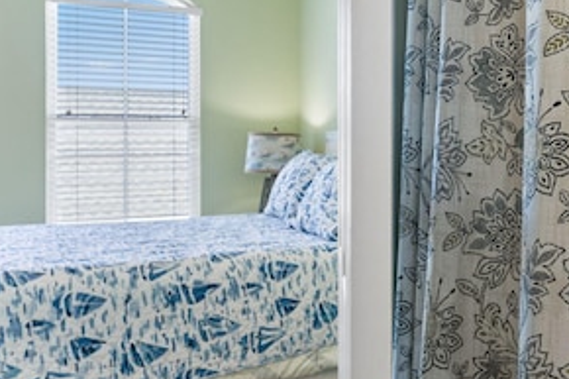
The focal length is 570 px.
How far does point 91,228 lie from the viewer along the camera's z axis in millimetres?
3193

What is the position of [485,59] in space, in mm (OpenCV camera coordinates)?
(390, -251, 1040)

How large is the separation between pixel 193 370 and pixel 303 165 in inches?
61.8

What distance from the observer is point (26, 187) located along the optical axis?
4135 mm

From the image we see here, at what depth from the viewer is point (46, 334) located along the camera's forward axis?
204 centimetres

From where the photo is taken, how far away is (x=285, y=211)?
3278 millimetres

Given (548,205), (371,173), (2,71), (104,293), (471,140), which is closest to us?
(371,173)

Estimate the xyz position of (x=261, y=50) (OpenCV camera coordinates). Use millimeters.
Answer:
(-142, -1078, 4473)

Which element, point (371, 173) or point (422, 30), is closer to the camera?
point (371, 173)

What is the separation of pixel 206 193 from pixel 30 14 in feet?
5.29

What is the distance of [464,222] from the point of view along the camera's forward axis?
42.1 inches

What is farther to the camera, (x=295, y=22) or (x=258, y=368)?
(x=295, y=22)

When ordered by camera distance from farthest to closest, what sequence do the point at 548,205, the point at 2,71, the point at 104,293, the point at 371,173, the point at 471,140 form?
the point at 2,71 > the point at 104,293 > the point at 471,140 > the point at 548,205 > the point at 371,173

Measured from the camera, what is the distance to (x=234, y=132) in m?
4.48

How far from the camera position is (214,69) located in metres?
4.41

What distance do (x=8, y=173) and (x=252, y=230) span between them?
1969 millimetres

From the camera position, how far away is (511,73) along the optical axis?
103cm

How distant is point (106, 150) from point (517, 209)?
3.68 metres

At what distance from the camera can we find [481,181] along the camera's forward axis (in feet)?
3.45

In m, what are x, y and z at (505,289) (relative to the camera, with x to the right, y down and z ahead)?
(0.43, 0.20, 1.06)

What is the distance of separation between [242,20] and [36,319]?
2.96 m

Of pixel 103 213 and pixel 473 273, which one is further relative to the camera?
pixel 103 213

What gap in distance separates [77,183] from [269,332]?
251 centimetres
